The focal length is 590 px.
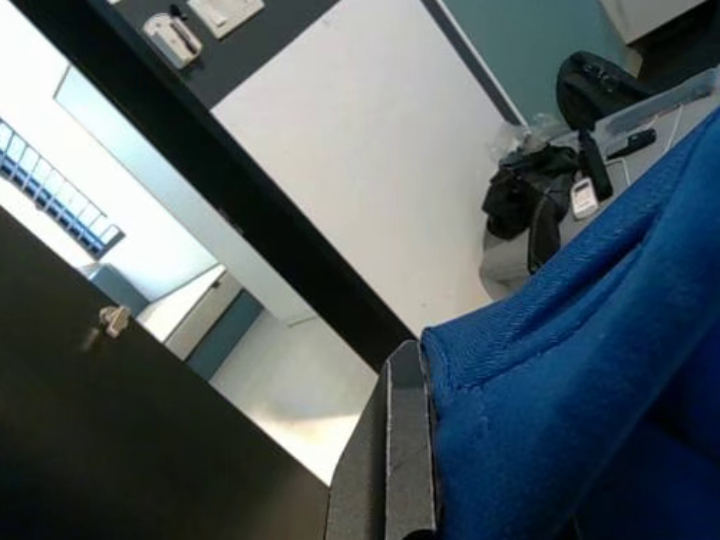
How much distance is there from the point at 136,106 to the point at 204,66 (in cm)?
13.2

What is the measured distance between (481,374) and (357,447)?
0.062 ft

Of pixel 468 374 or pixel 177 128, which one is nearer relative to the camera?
pixel 468 374

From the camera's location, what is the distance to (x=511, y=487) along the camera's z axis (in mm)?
61

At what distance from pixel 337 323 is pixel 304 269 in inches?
5.26

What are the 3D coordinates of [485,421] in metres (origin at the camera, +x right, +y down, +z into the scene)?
(0.015, 0.018, 0.068)

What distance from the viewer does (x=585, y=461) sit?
60 mm

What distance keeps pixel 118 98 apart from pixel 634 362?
1072mm

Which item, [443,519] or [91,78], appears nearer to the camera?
[443,519]

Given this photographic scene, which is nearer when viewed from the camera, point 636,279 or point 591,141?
point 636,279

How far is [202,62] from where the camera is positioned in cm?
97.9

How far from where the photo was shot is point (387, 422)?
7.5 centimetres

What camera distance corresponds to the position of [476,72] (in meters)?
1.44

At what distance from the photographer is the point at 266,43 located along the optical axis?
1.07 metres

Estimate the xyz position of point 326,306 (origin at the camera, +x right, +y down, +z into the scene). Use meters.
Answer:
(-0.064, 0.070, 1.117)

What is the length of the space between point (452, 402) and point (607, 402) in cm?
2.1

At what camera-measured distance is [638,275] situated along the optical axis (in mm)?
62

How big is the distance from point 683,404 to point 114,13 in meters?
1.03

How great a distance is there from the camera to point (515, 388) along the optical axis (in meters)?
0.07

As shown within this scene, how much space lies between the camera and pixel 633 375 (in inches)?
2.36

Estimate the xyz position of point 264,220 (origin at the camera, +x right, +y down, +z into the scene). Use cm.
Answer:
(-16.7, -8.6, 103.4)
